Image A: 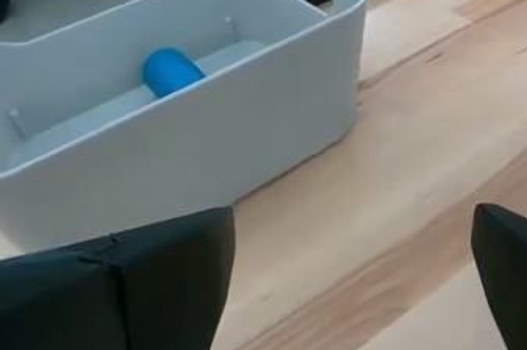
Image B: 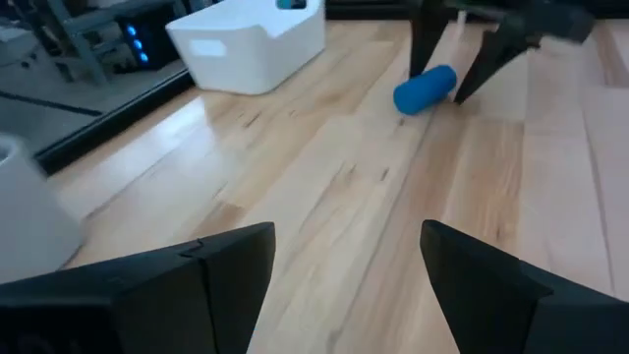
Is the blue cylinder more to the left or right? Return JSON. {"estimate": "right"}
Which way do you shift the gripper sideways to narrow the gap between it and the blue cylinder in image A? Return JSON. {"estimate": "left"}
